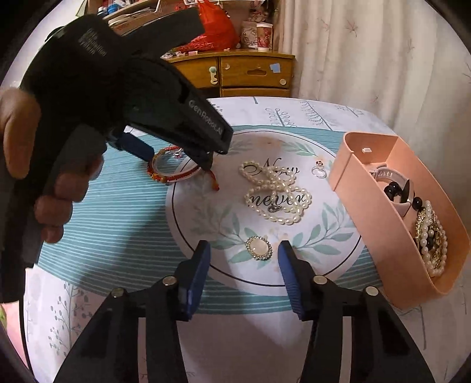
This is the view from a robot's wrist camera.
Q1. right or left: where does the round brooch have to go to get to the pink tray @ (350, 165)?
A1. Right.

Q2. Should the round brooch go down or up in the frame in order to reach the pink tray @ (350, 165)?
A2. Up.

Q3. Check this for me: is the round brooch wider than 0.9 cm? (Y/N)
A3. Y.

